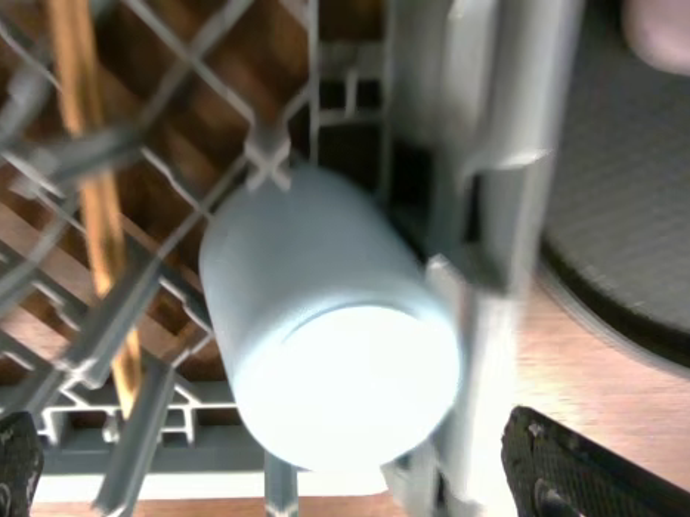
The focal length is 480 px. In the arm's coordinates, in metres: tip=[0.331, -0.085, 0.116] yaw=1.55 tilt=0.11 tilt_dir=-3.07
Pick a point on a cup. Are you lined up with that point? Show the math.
Cup: pixel (327, 333)
Where the gripper would land: (272, 386)
Offset right in the picture ~ 0.012 m
Offset up in the picture ~ 0.014 m
Picture right, in the arm's axes = (cos(yaw), sin(yaw)) = (cos(1.55), sin(1.55)) = (0.021, 1.000)
Picture up, in the arm's axes = (-sin(yaw), cos(yaw)) = (-1.000, 0.021)
Move = offset right * picture right + offset up * picture up = 0.012 * (0.021, 1.000) + 0.014 * (-1.000, 0.021) = (-0.014, 0.012) m
Target = tip + move = (0.331, -0.085) + (-0.014, 0.012) = (0.317, -0.073) m
Length of the move = sqrt((-0.014)**2 + 0.012**2) = 0.018 m
Lined up (within 0.02 m)? 0.018 < 0.02, so yes
